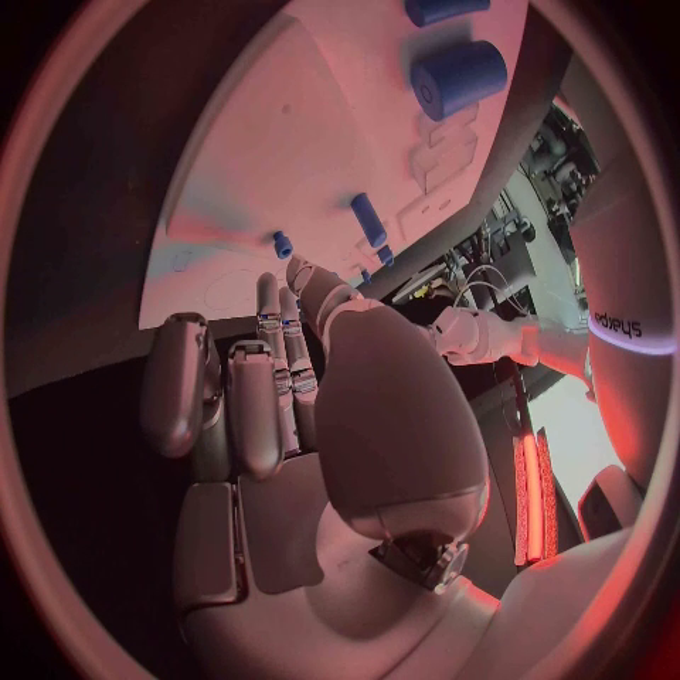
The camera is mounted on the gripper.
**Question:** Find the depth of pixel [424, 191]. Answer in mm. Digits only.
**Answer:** 166

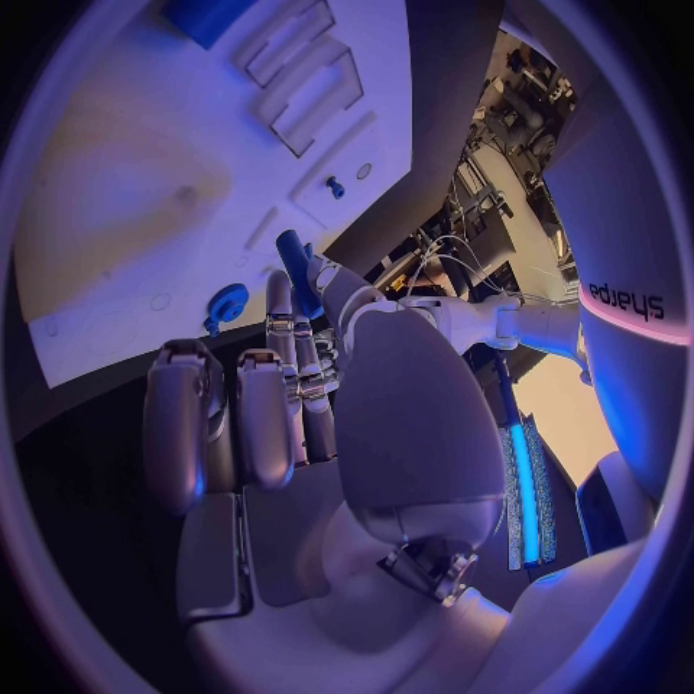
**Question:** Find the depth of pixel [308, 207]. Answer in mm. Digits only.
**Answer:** 201

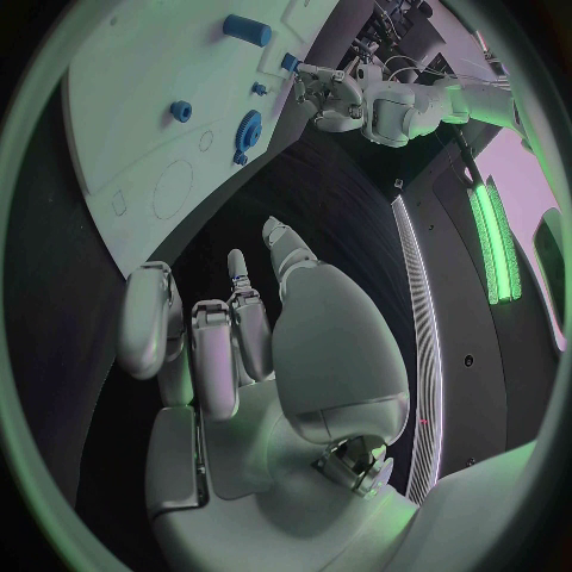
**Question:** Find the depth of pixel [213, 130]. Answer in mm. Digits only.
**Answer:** 151

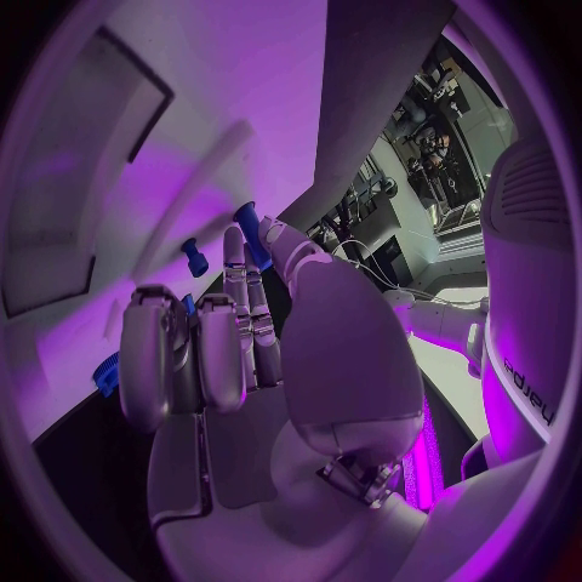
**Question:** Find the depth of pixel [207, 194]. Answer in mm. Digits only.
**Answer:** 77

